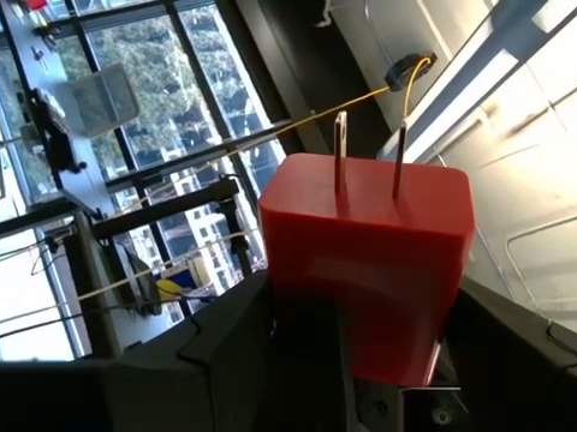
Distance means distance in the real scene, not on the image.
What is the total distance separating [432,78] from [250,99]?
1676mm

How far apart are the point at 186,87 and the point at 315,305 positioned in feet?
12.794

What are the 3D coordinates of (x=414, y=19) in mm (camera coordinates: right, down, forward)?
(914, -1430, 2766)

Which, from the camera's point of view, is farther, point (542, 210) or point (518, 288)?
point (518, 288)

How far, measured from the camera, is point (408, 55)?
281.3cm

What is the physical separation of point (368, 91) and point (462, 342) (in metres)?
3.737

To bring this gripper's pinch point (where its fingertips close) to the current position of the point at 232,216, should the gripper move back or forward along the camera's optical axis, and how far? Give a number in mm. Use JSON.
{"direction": "forward", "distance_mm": 1076}

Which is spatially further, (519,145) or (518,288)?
(518,288)

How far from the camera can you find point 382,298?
0.089m

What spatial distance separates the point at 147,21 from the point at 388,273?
4393 millimetres

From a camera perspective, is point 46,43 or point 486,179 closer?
point 46,43

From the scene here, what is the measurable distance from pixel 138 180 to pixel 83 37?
1468 millimetres

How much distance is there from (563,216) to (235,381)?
2736 mm

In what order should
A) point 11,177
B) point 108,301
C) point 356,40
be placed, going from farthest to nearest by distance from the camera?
point 356,40 > point 11,177 > point 108,301

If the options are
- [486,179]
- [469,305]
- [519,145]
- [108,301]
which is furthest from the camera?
[486,179]

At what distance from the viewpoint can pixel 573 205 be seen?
2.145 meters

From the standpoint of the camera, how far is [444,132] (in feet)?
6.590

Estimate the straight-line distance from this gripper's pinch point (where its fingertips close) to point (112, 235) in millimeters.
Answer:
1093

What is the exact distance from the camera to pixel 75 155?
1885mm

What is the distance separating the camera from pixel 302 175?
94 millimetres

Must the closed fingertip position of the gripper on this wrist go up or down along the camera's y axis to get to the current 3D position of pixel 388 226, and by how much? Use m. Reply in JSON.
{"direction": "up", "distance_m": 0.018}

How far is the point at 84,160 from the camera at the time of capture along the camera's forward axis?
2.107 m

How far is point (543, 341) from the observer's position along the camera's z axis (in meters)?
0.062

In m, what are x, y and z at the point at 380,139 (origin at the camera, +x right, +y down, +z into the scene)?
(0.839, -0.693, 3.493)

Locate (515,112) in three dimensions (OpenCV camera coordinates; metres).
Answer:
(1.401, -0.644, 2.298)

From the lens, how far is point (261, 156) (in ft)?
11.797

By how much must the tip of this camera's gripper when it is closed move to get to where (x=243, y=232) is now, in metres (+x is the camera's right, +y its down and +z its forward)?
(-0.154, 0.030, 1.096)
